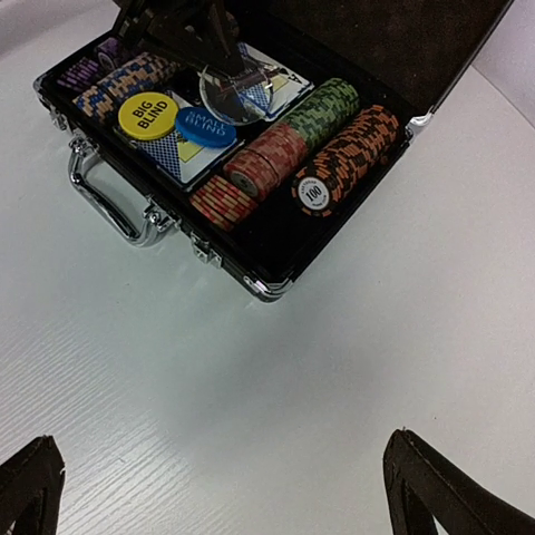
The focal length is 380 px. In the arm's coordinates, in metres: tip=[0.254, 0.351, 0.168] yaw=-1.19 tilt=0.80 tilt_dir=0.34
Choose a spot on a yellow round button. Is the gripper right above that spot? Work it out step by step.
Yellow round button: pixel (146, 116)
Where the gripper would land: (212, 423)
Offset right in the picture ≈ -0.054 m
Offset up in the picture ≈ 0.232 m
Picture right, in the arm's axes = (cos(yaw), sin(yaw)) = (cos(-1.19), sin(-1.19)) = (0.372, -0.928)
Picture up, in the arm's axes = (-sin(yaw), cos(yaw)) = (0.928, 0.372)
Move = offset right × picture right + offset up × picture up = -0.054 × (0.372, -0.928) + 0.232 × (0.928, 0.372) = (0.195, 0.136) m
Target = tip + move = (0.254, 0.351) + (0.195, 0.136) = (0.449, 0.487) m
Distance to move = √(0.195² + 0.136²) = 0.238 m
Lined up (within 0.02 m)? 0.238 ≥ 0.02, so no
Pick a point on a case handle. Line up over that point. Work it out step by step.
Case handle: pixel (156, 222)
Where the gripper would land: (212, 423)
Offset right in the picture ≈ -0.039 m
Offset up in the picture ≈ 0.137 m
Picture right, in the arm's axes = (cos(yaw), sin(yaw)) = (cos(-1.19), sin(-1.19)) = (0.372, -0.928)
Picture up, in the arm's axes = (-sin(yaw), cos(yaw)) = (0.928, 0.372)
Move = offset right × picture right + offset up × picture up = -0.039 × (0.372, -0.928) + 0.137 × (0.928, 0.372) = (0.113, 0.087) m
Target = tip + move = (0.254, 0.351) + (0.113, 0.087) = (0.367, 0.438) m
Distance to move = √(0.113² + 0.087²) = 0.143 m
Lined up before the move (within 0.02 m)? 0.143 ≥ 0.02, so no
